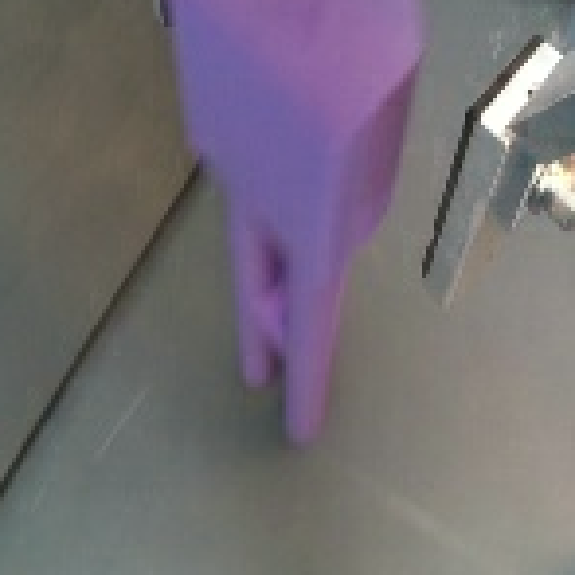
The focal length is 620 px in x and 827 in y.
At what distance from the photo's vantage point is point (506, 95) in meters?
0.110

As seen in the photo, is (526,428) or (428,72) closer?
(526,428)

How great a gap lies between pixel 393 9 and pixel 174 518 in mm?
169

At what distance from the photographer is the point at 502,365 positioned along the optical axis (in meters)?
0.266

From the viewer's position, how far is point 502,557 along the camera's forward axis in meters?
0.236

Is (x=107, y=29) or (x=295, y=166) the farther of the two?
(x=107, y=29)

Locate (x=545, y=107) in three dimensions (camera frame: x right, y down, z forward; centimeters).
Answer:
(4.3, -2.3, 10.2)

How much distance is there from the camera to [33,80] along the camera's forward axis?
23.9cm

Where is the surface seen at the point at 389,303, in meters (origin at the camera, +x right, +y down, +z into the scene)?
(0.045, 0.005, 0.276)

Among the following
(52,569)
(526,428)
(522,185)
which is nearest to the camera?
(522,185)

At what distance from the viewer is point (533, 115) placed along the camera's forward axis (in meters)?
0.104

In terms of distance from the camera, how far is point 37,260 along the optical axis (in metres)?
0.241

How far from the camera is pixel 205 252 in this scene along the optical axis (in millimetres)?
284

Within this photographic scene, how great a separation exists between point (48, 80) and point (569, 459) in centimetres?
23.9

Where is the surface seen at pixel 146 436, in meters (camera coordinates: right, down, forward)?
(-0.057, 0.045, 0.250)

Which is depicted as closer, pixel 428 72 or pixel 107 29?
pixel 107 29

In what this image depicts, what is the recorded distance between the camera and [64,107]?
0.248m

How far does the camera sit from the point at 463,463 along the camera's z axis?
0.249 metres

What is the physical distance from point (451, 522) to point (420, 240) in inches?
3.82

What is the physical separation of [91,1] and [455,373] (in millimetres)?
196

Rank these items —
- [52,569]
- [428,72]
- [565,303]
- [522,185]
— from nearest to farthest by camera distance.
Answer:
[522,185] → [52,569] → [565,303] → [428,72]

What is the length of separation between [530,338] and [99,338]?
0.613 feet

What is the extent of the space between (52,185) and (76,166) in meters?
0.012
